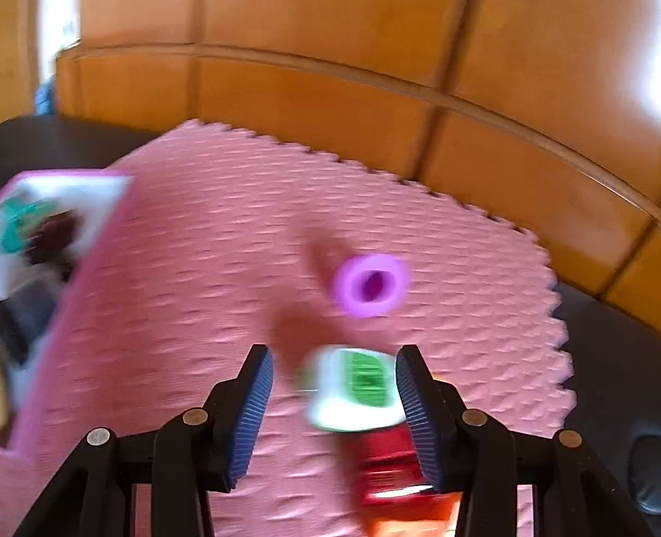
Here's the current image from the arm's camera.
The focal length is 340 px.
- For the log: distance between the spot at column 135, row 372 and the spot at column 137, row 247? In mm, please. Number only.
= 130
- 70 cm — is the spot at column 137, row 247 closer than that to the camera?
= Yep.
